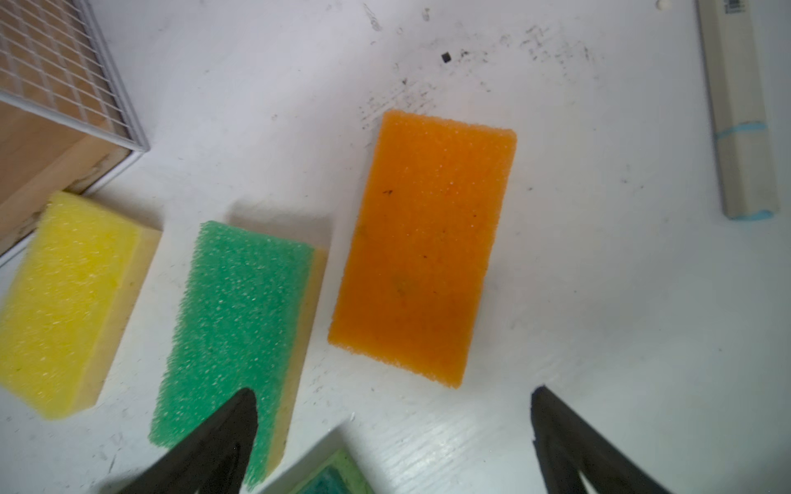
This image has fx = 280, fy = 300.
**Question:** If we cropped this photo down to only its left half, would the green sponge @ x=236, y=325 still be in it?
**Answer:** yes

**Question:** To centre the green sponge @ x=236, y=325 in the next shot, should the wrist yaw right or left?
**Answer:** left

